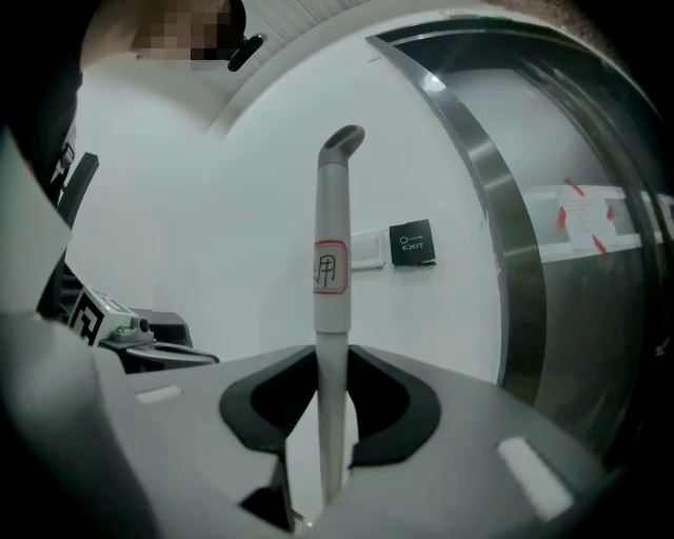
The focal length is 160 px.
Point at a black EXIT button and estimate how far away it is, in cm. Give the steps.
Position in the image: (411, 240)
Edge pixels: (391, 246), (432, 242)
Size in pixels = √((432 - 391)² + (246 - 242)²) = 41 px
True size ≈ 8.8 cm
Depth = focal length × true size / size in pixels = 160 × 8.8 / 41 = 34.3 cm
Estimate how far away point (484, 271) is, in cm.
24.6
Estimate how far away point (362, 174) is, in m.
0.42
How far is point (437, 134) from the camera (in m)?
0.32
